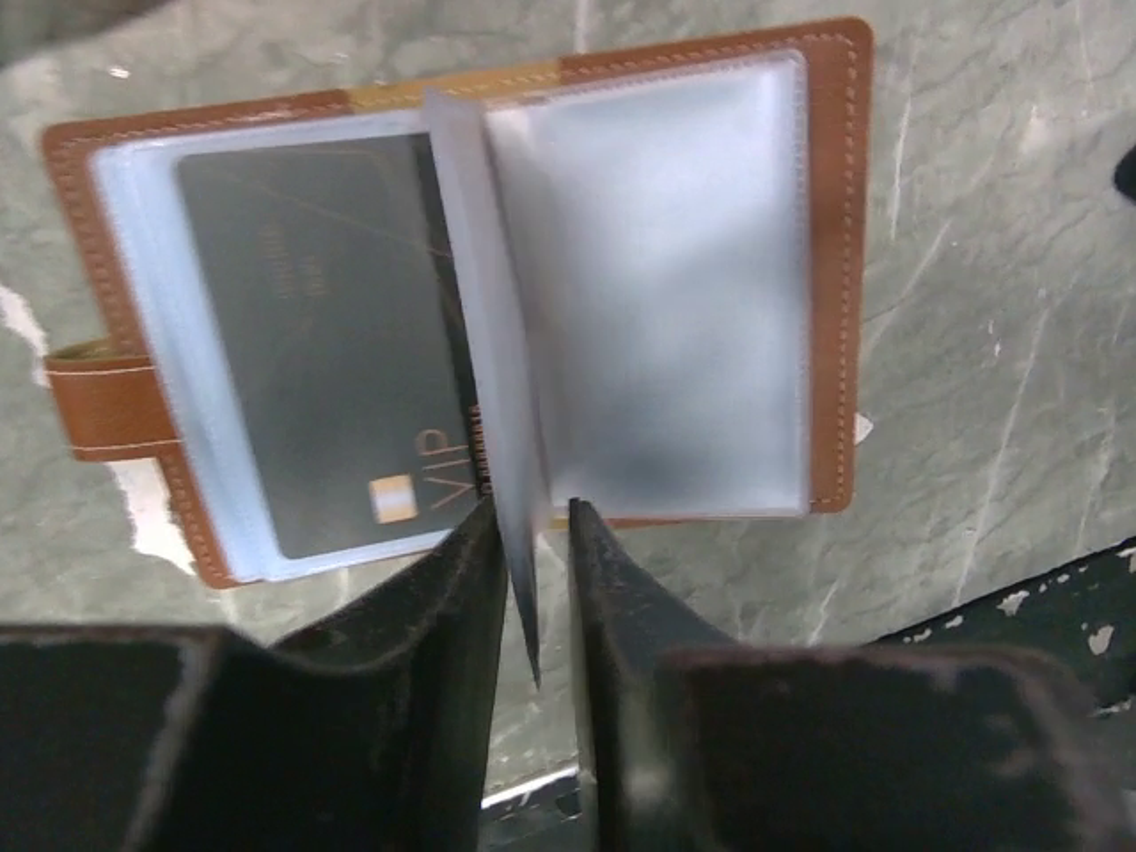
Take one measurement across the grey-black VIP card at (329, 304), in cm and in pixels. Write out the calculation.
Real span ≈ 8.4 cm
Opposite edges: (300, 147), (375, 542)
Apparent span = √((375 − 300)² + (542 − 147)²) = 402 px
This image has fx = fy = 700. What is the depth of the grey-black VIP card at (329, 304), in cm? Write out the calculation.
Distance = focal length × real span ÷ apparent span = 700 × 8.4 ÷ 402 = 14.6 cm
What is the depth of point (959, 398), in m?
0.186
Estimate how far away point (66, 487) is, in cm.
15.7
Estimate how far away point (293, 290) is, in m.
0.137
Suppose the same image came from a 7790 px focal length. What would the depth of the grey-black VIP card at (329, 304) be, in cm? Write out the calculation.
Distance = focal length × real span ÷ apparent span = 7790 × 8.4 ÷ 402 = 162.8 cm
